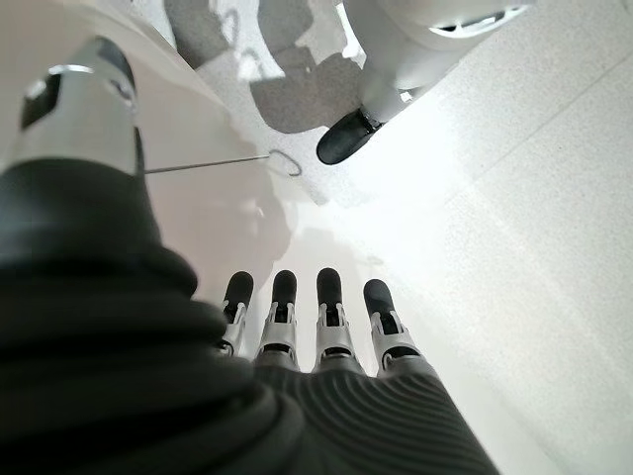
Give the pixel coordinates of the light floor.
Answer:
(513, 198)

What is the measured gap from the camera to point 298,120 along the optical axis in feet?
1.971

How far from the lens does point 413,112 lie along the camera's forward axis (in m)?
0.626

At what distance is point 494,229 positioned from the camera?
661 mm

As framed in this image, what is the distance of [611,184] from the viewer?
2.053ft

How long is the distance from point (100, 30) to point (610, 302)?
96.5 cm

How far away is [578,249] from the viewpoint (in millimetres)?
654

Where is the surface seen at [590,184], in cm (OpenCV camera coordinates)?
(58.1, -6.9, 62.9)

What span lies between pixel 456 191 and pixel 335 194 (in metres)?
0.246

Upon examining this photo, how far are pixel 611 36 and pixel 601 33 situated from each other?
0.019 meters

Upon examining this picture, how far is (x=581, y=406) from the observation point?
667 mm

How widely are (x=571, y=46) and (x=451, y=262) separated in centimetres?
45.2

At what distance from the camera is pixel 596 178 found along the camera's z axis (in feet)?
2.054

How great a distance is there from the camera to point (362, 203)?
66.8 cm

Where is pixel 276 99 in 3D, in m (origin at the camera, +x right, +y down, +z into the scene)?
(-0.035, -0.224, 0.583)
